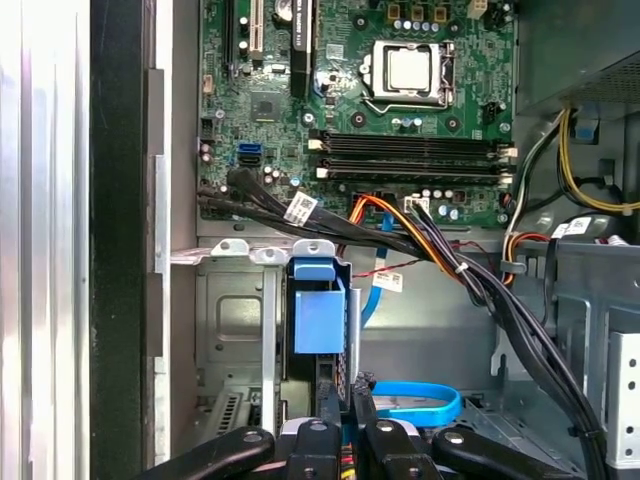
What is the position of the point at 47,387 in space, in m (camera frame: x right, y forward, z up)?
(-0.214, 0.309, -0.112)

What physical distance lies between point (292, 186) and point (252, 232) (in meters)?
0.048

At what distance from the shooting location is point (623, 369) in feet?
0.563

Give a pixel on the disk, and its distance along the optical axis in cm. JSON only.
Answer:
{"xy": [318, 320], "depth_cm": 16.5}

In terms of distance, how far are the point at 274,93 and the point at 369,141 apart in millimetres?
80

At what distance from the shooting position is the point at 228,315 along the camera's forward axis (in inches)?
12.37

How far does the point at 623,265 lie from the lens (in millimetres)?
210

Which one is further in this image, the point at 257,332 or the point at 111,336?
the point at 257,332

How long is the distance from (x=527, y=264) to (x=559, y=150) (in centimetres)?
9.5

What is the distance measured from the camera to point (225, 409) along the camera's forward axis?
281 mm

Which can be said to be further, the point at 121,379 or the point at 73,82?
the point at 73,82

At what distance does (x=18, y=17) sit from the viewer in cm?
29.8

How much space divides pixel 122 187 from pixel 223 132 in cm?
16.7

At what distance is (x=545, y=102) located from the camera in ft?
0.972

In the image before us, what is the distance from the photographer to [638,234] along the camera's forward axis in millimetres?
318

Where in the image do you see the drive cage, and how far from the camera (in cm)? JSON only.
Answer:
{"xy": [235, 331], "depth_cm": 31.5}

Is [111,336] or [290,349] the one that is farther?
[290,349]

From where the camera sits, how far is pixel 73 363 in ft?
1.018

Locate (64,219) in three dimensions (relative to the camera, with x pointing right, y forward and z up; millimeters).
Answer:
(-198, 307, 20)

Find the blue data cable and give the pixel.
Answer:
(447, 408)
